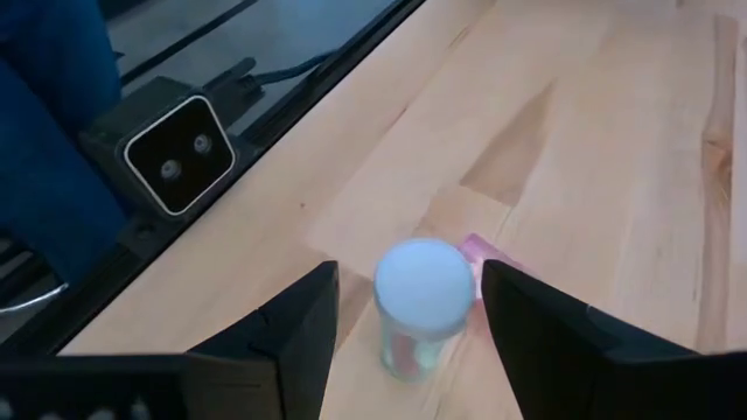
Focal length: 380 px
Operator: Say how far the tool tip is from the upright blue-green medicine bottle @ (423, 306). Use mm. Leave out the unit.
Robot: 15
